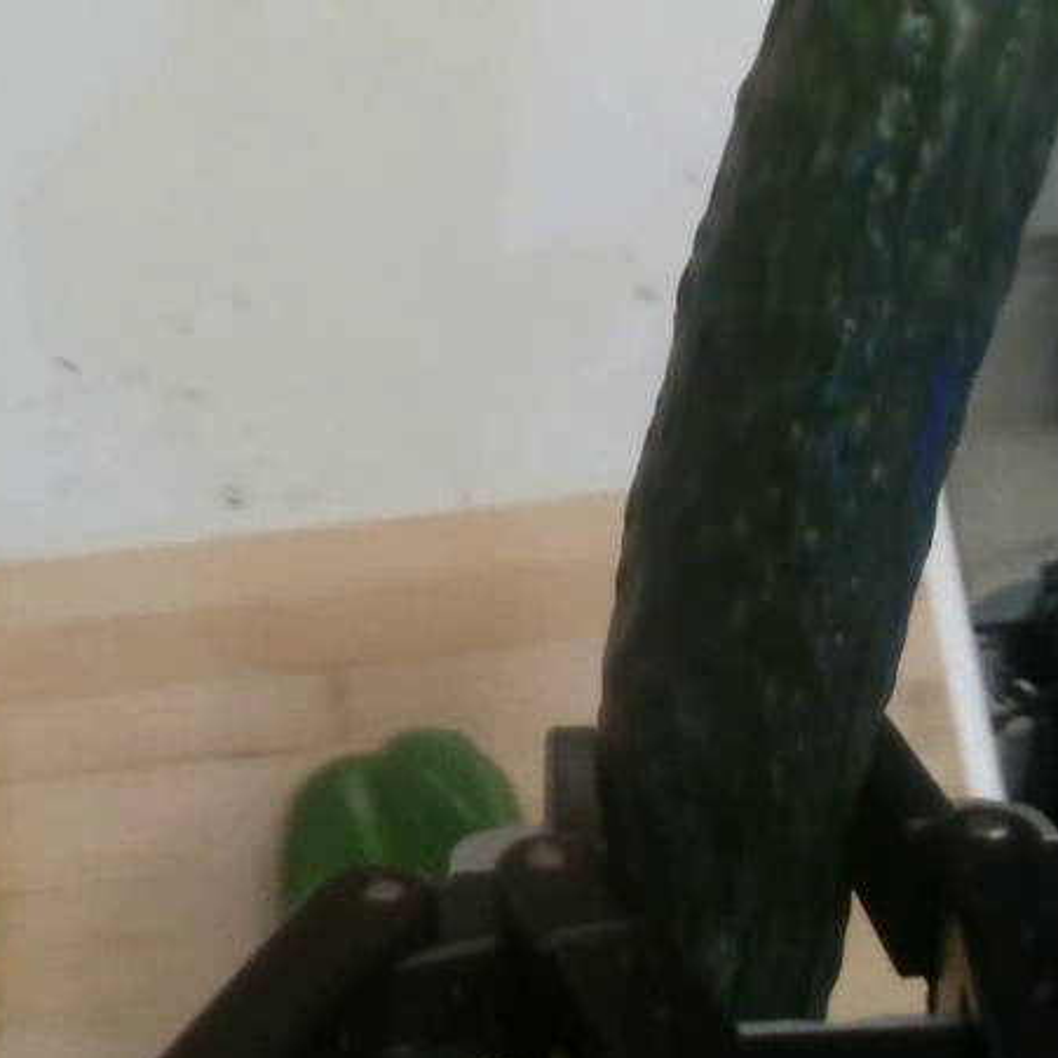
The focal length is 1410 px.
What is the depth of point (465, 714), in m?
0.430
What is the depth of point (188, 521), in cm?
45.4
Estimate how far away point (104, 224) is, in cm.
48.5
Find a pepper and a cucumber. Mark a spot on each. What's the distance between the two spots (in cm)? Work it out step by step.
Pepper: at (399, 810), depth ≈ 36.8 cm
Cucumber: at (833, 519), depth ≈ 14.6 cm
Difference in the image plane ≈ 8.7 cm
Depth difference = 36.8 - 14.6 = 22.2 cm
Distance = √(difference in the image plane² + depth difference²) = √(8.7² + 22.2²) = 23.8 cm
